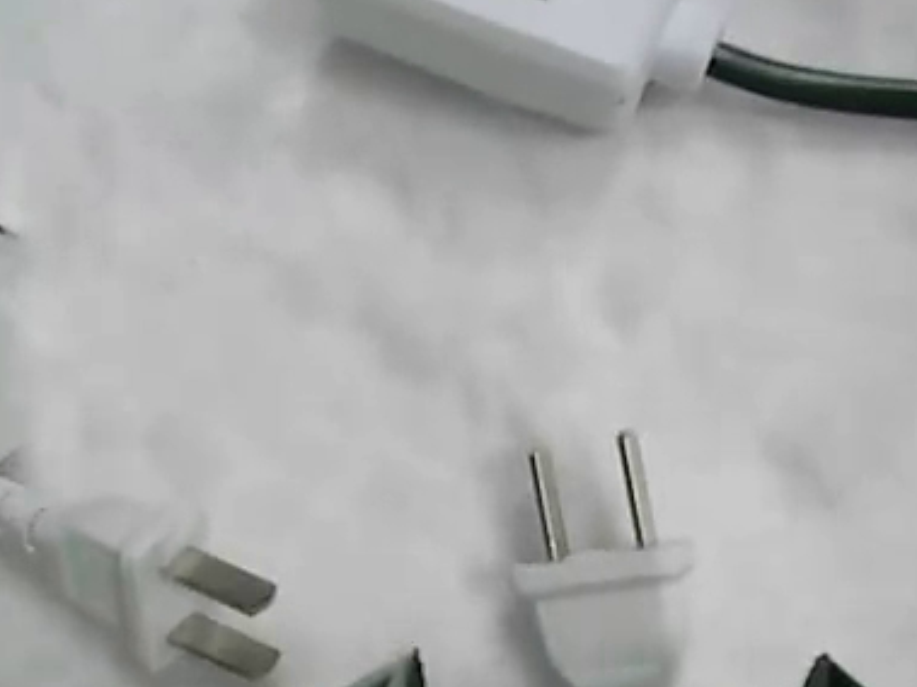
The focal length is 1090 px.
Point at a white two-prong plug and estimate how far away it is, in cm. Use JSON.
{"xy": [610, 615], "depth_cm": 14.4}
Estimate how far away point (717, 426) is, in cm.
14.8
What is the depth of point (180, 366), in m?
0.159
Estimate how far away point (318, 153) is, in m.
0.158
